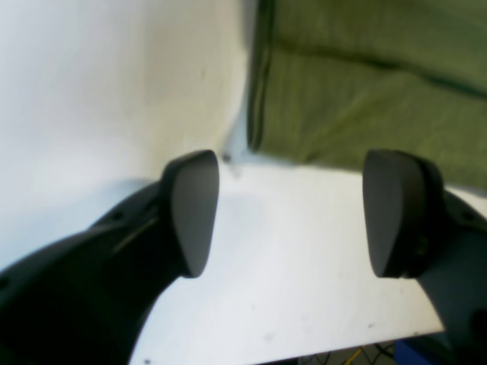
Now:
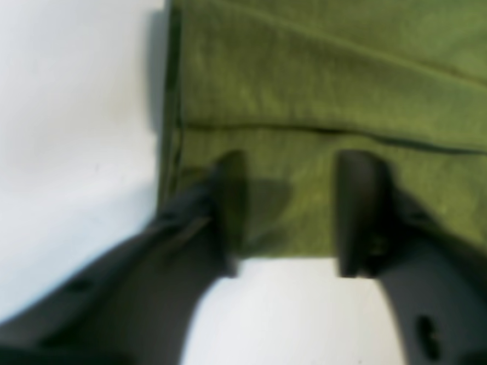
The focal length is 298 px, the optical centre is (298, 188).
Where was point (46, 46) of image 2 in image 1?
out of view
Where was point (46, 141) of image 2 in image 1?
[161, 53]
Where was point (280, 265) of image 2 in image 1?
[336, 177]
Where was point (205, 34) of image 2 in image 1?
out of view
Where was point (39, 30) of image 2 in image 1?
out of view
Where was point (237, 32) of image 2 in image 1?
out of view
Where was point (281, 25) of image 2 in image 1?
out of view
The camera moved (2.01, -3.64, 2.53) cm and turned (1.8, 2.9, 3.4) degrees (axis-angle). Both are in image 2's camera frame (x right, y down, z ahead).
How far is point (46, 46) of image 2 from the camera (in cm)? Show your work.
Same point in image 1: out of view, so can't triangulate
Estimated depth ≈ 11.1 cm
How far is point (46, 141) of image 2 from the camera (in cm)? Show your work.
Same point in image 1: (161, 53)
Lens distortion: small
With the camera's turn undone = (161, 53) rotated by (-1.8, -2.9, -3.4) degrees = (137, 70)
Parallax in x = 137 - 46 = 91 px
Pixels from centre = 137 - 298 = -161 px
Depth = (focal length · move right - pixels from centre · move ahead) / parallax = (298 · 2.01 - (-161) · 2.53) / 91 = (598.98 - (-407.33)) / 91 = 1006.31 / 91 = 11.1 cm
